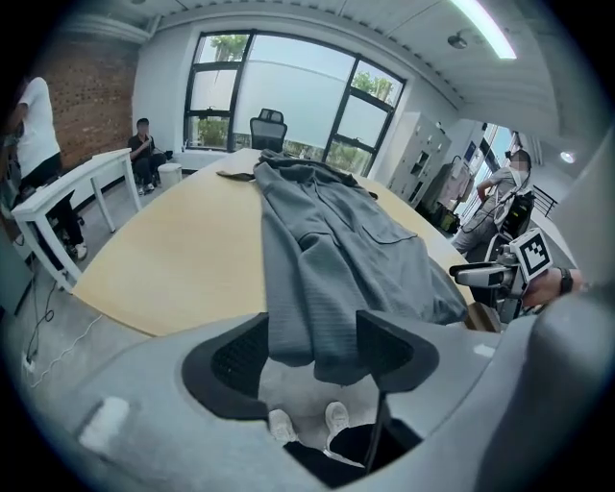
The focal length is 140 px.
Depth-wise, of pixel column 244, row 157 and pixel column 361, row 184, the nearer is pixel column 244, row 157.
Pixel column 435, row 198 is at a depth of 90.9 inches.
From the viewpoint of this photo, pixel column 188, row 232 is 7.2 inches away.
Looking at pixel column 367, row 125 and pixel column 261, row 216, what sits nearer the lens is pixel column 261, row 216.
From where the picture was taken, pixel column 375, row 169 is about 90.5 inches away.
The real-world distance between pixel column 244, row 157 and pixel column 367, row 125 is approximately 98.9 inches.
